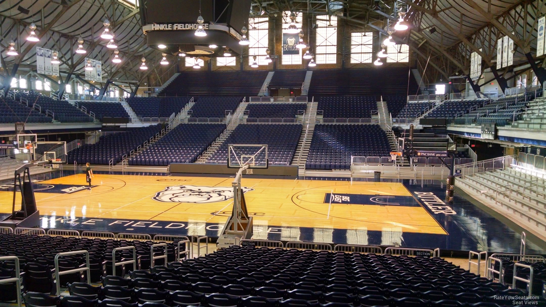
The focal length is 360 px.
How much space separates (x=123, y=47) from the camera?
137 ft

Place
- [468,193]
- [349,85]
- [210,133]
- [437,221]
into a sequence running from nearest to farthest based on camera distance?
[437,221], [468,193], [210,133], [349,85]

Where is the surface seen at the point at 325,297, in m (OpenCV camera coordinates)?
(0.79, 2.15, 5.40)

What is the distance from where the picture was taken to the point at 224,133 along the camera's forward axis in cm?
3566

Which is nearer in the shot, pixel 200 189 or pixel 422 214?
pixel 422 214

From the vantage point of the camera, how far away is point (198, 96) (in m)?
43.8

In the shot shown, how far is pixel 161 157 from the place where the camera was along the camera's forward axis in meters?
30.8

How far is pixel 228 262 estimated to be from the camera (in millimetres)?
8016

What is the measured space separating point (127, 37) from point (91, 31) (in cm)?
501

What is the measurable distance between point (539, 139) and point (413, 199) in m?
6.29

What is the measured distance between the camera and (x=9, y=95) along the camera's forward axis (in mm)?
31156

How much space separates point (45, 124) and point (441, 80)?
39470 millimetres

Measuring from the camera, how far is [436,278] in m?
6.88

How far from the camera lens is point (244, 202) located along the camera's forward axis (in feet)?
42.1

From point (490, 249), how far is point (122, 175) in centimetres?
2423

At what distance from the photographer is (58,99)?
1469 inches

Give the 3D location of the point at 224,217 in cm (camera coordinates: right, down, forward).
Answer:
(-211, 281, 1573)

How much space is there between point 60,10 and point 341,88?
2956 centimetres

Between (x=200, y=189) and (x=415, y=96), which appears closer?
(x=200, y=189)

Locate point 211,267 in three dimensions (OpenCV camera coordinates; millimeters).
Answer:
(-1263, 2343, 7375)

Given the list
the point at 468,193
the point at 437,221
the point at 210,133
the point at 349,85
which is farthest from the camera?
the point at 349,85

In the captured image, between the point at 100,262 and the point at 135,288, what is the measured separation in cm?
300
